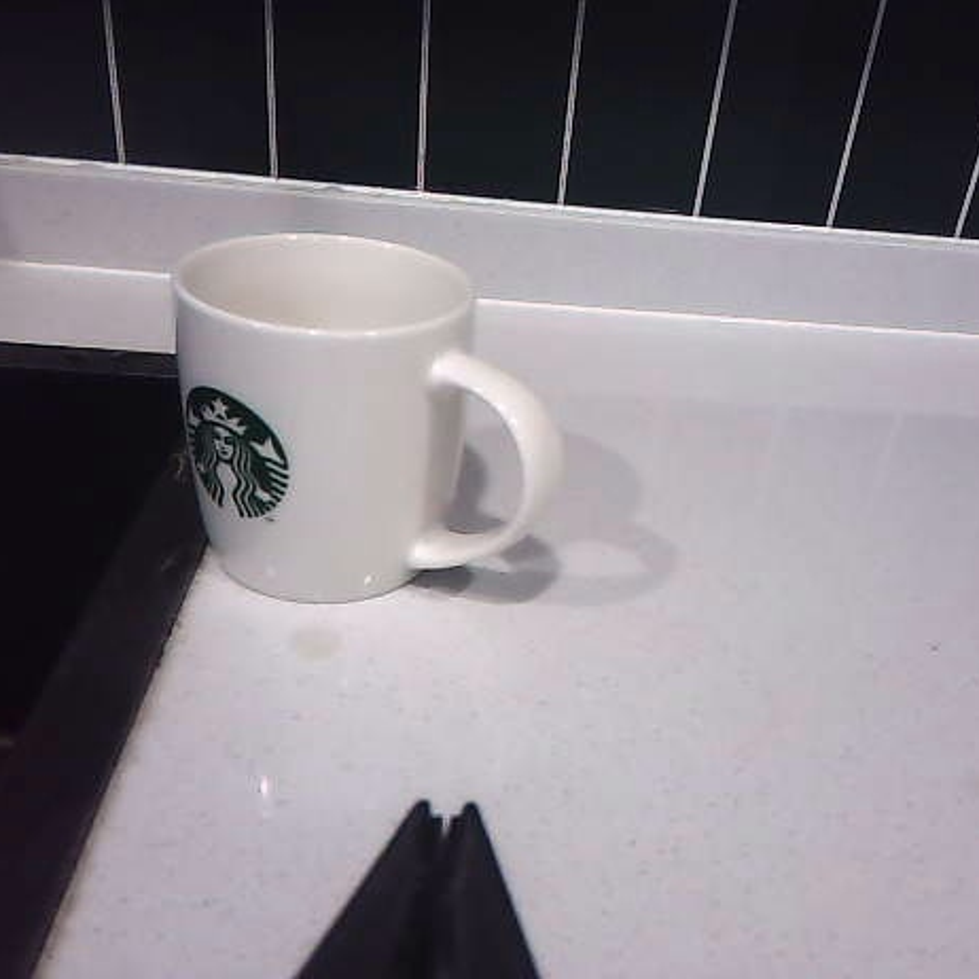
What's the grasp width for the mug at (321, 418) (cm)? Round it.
10 cm or so.

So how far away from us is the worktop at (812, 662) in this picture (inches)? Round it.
That's 12 in.

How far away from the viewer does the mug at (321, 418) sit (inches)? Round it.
Close to 10 in.

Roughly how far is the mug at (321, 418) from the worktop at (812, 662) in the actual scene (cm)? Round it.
Best guess: 16 cm.

